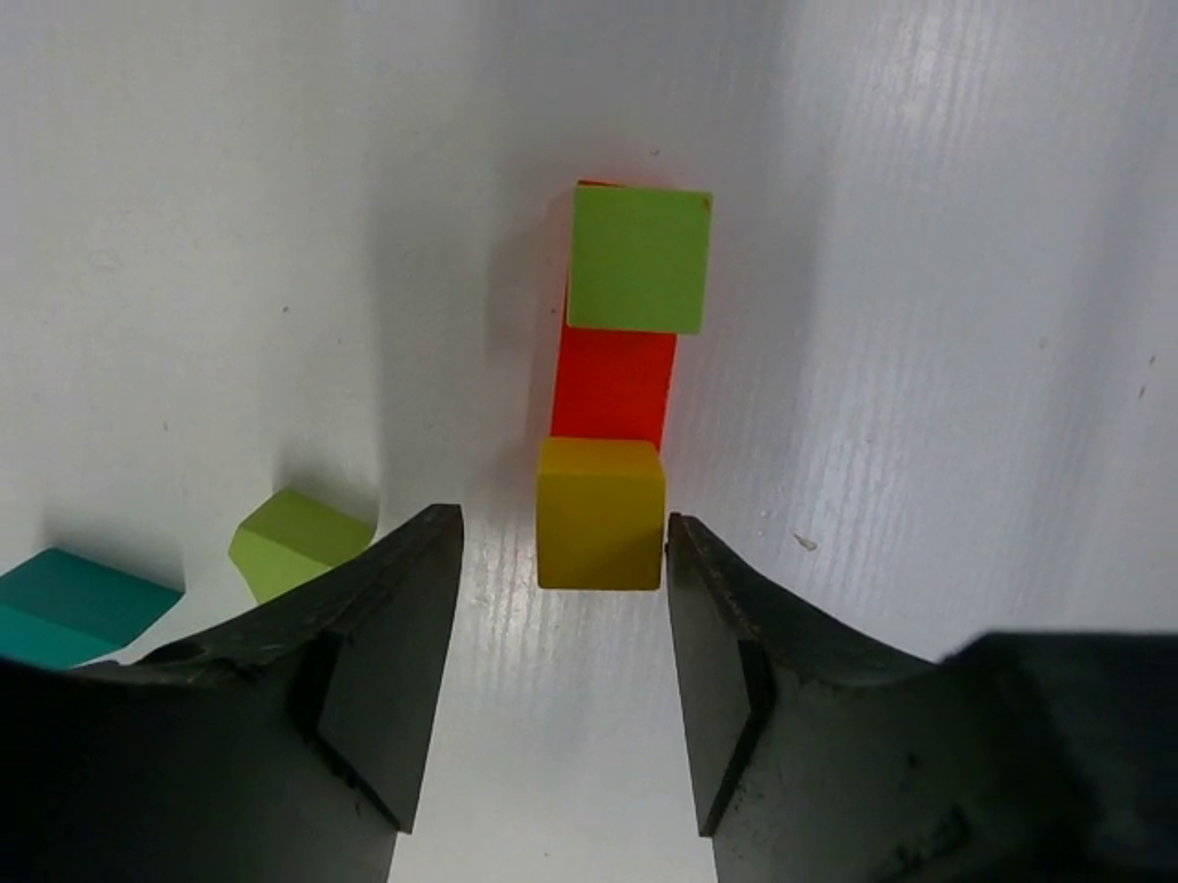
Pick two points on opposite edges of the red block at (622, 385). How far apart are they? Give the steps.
Real size ~ 2.5 cm
Endpoints: (556, 377), (669, 391)
Size in pixels = sqrt((669 - 556)**2 + (391 - 377)**2) = 114 px
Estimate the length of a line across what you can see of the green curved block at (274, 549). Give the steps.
Real size ~ 2.7 cm
Endpoints: (240, 570), (338, 511)
Size in pixels = sqrt((338 - 240)**2 + (570 - 511)**2) = 114 px
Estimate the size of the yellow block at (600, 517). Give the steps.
Real size ~ 3.1 cm
Endpoints: (598, 587), (603, 440)
Size in pixels = sqrt((603 - 598)**2 + (587 - 440)**2) = 147 px
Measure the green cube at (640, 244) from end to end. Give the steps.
Real size ~ 2.4 cm
Endpoints: (634, 331), (644, 189)
Size in pixels = sqrt((644 - 634)**2 + (331 - 189)**2) = 142 px
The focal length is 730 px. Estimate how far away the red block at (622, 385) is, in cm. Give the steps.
Depth = focal length * real size / size in pixels = 730 * 2.5 / 114 = 16.0 cm
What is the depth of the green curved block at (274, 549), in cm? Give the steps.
Depth = focal length * real size / size in pixels = 730 * 2.7 / 114 = 17.3 cm
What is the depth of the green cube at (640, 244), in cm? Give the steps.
Depth = focal length * real size / size in pixels = 730 * 2.4 / 142 = 12.3 cm
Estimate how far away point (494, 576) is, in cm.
18.3
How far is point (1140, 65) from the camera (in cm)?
15.3
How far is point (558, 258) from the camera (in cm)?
16.2
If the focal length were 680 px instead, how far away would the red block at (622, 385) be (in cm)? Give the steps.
Depth = focal length * real size / size in pixels = 680 * 2.5 / 114 = 14.9 cm
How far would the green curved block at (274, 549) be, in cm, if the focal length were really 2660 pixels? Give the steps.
Depth = focal length * real size / size in pixels = 2660 * 2.7 / 114 = 63.0 cm
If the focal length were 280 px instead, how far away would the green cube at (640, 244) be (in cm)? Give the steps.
Depth = focal length * real size / size in pixels = 280 * 2.4 / 142 = 4.7 cm
